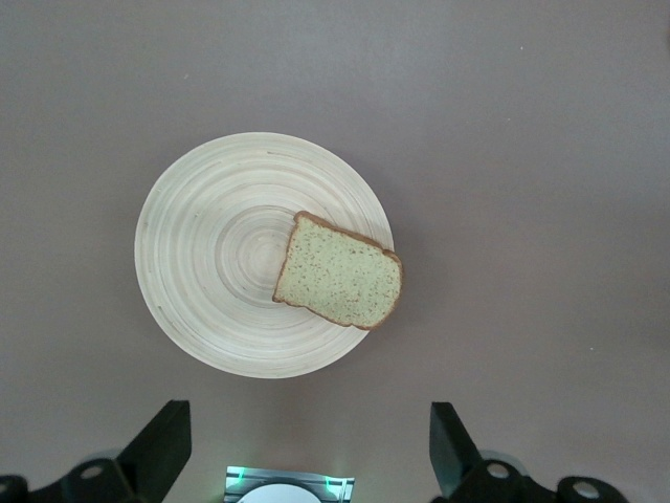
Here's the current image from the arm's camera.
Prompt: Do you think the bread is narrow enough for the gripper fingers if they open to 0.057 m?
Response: No

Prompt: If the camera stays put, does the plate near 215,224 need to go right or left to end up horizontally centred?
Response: right

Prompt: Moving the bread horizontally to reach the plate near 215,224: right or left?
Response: left

